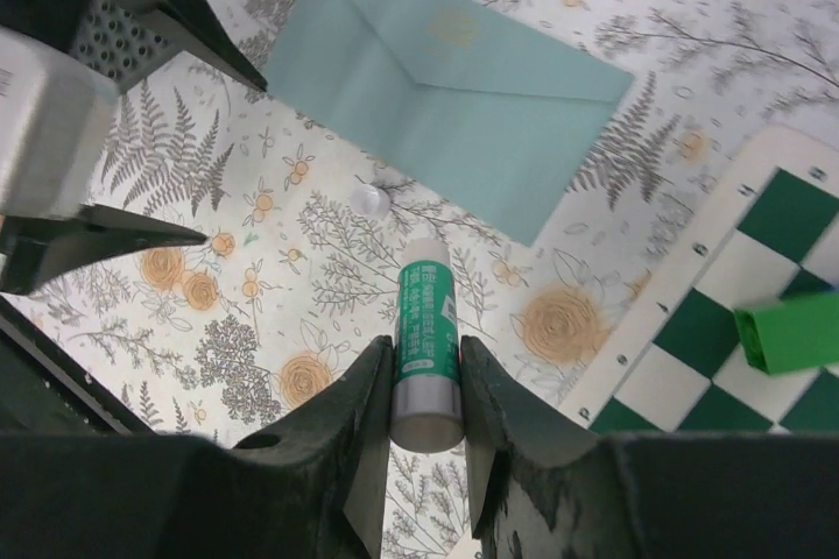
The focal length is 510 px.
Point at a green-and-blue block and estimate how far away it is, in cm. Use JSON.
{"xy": [829, 326], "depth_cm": 22.8}
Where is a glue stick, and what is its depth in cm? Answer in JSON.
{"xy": [427, 315], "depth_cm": 14.9}
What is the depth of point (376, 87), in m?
0.322
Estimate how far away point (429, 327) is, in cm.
14.5
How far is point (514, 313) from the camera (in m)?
0.302
